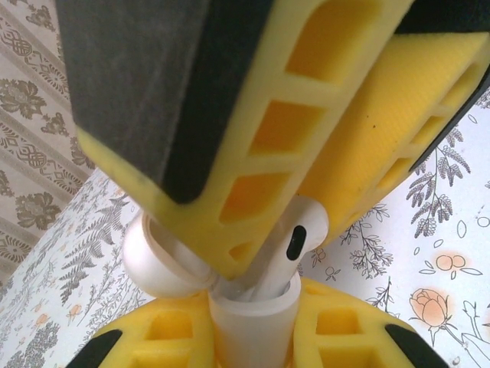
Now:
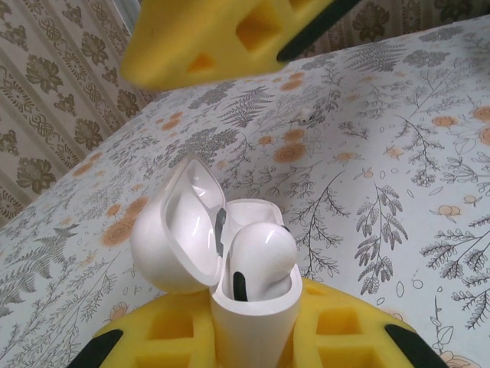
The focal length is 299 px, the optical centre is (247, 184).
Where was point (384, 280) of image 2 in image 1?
[442, 221]
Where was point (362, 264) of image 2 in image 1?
[415, 205]
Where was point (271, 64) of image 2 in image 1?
moved
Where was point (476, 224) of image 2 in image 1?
out of view
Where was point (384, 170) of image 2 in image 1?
hidden
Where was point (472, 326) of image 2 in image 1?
out of view
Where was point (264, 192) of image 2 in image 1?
hidden
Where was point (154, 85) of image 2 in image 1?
moved
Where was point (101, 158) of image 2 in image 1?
hidden
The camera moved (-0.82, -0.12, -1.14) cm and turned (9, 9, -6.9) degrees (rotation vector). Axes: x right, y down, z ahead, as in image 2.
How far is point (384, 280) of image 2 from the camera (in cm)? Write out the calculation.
In image 1: (442, 221)
Lens distortion: small
Corrected for the turn = (442, 221) rotated by (-9, -9, 6.9) degrees = (378, 285)
Disparity in x = 378 - 384 = -6 px, too small to triangulate
Estimated depth ≈ 19.6 cm
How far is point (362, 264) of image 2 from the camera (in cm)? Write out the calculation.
In image 1: (415, 205)
Lens distortion: small
Corrected for the turn = (415, 205) rotated by (-9, -9, 6.9) degrees = (355, 267)
Disparity in x = 355 - 362 = -7 px, too small to triangulate
Estimated depth ≈ 21.0 cm
